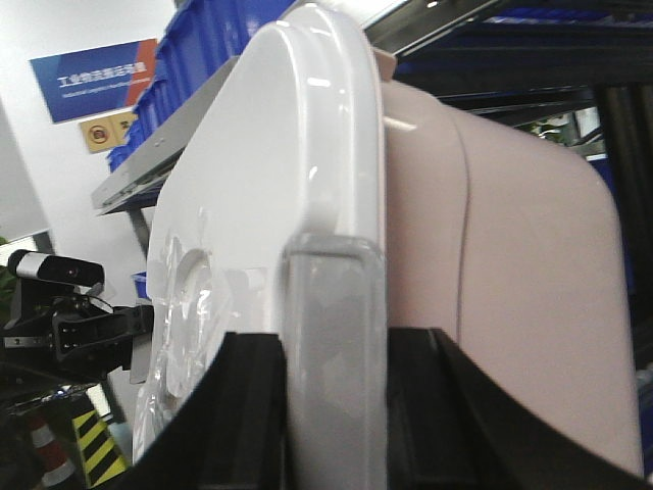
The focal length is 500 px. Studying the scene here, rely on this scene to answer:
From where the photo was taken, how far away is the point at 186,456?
7.4 cm

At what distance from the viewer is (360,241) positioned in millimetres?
111

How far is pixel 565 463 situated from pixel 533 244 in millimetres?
109

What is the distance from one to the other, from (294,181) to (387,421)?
2.21 inches

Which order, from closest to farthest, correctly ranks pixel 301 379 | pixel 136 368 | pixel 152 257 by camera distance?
pixel 301 379, pixel 152 257, pixel 136 368

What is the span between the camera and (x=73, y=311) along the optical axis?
0.403 meters

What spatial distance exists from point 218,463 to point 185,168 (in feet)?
0.619

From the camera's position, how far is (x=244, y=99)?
16.9 cm

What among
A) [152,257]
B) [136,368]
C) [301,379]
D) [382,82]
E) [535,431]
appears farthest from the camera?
[136,368]

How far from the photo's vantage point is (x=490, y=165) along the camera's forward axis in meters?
0.160

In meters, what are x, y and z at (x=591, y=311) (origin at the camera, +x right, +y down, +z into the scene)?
(0.093, 0.031, 0.184)

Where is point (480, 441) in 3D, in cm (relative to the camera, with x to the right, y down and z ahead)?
(2.2, 3.1, 7.4)

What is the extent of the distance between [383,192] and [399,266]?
2.8 centimetres

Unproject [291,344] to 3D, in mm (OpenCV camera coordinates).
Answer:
(-8, 23, 100)

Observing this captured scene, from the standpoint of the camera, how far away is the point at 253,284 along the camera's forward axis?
14.1 cm

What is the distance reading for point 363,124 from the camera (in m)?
0.121

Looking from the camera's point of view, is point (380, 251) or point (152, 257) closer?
point (380, 251)

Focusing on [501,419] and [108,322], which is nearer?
[501,419]

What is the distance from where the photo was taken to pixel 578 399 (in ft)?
0.583

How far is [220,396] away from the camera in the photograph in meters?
0.087

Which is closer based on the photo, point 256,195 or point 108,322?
point 256,195

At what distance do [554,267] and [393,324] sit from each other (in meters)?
0.069

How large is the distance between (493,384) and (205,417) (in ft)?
0.159
